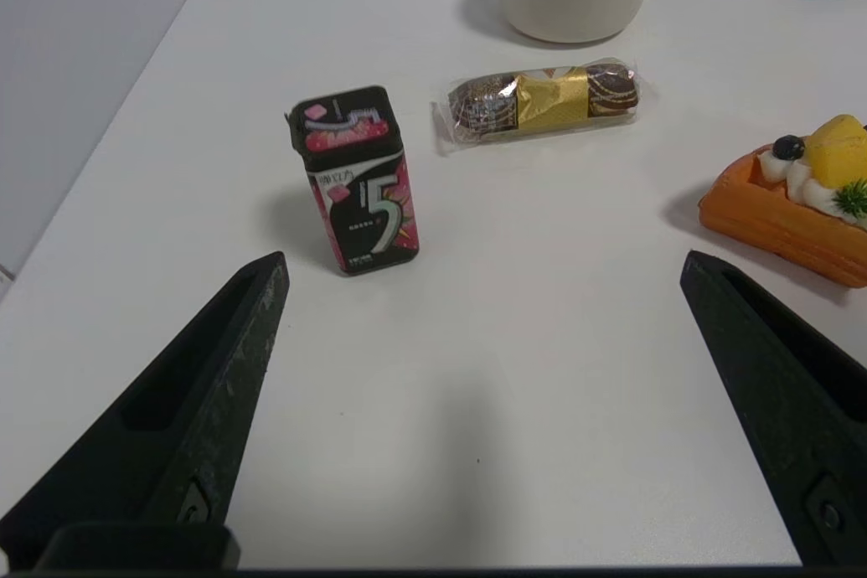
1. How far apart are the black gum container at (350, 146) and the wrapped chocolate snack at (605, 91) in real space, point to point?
~174mm
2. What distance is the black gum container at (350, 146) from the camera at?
~214mm
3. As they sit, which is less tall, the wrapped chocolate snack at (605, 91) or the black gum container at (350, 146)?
the wrapped chocolate snack
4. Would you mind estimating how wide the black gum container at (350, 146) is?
~40mm
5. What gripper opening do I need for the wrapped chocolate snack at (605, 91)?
~35mm
